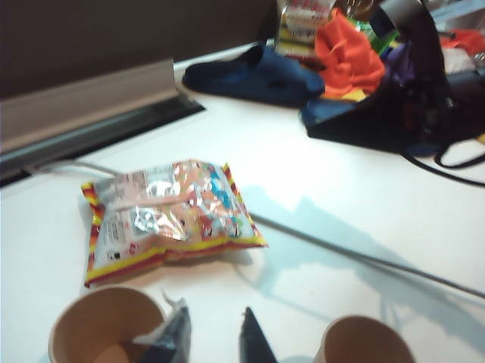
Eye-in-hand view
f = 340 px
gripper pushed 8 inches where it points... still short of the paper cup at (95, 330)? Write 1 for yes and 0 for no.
0
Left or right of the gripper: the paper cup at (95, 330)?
left
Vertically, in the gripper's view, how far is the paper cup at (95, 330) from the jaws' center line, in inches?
down by 6.4 inches
